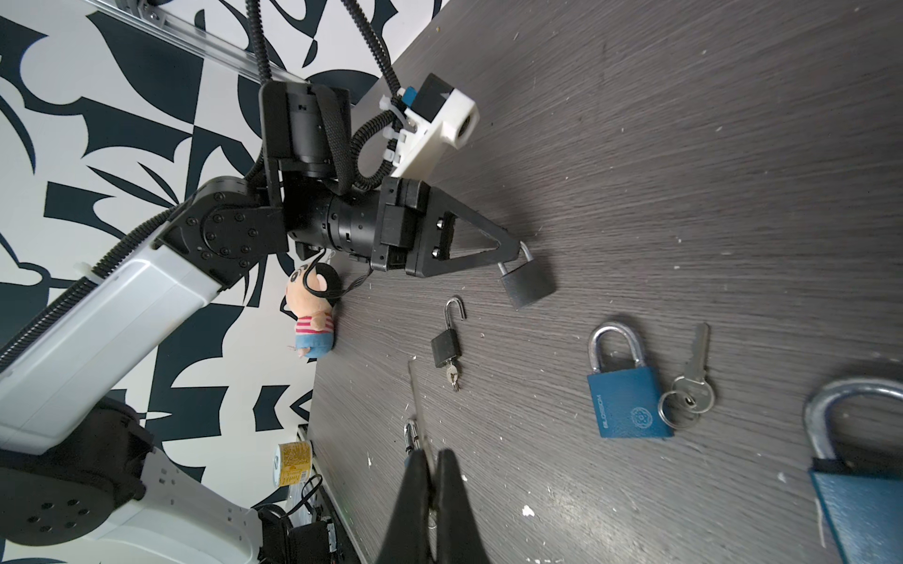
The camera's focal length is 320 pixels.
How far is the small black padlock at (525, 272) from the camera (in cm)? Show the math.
Actual size ≈ 3.4 cm
Edge pixels: (503, 284), (540, 265)
Apparent size = √((540 − 503)² + (284 − 265)²) = 42 px
Depth = focal length × actual size ÷ apparent size = 320 × 3.4 ÷ 42 = 25.9 cm
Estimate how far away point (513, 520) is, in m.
0.245
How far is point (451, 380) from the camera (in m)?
0.318
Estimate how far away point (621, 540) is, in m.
0.184
